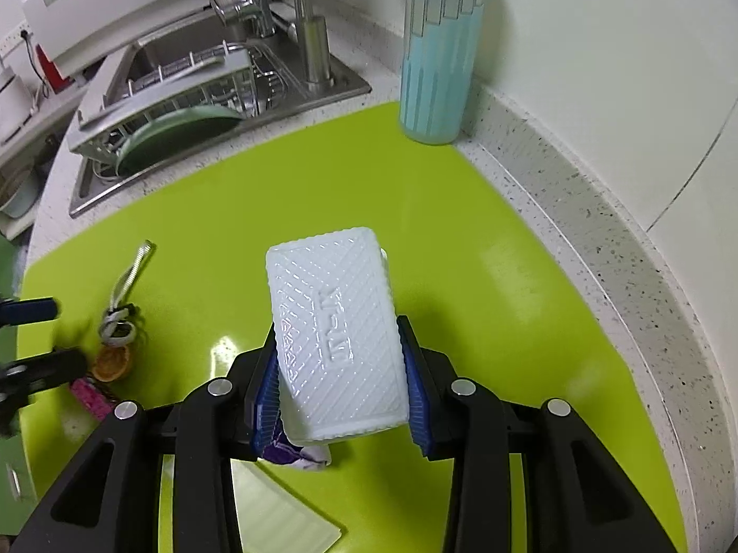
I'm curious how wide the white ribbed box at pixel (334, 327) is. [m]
0.038 m.
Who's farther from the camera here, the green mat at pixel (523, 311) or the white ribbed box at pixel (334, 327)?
The green mat.
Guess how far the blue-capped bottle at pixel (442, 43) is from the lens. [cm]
20.3 cm.
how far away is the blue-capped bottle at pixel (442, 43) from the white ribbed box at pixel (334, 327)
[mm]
223 mm.
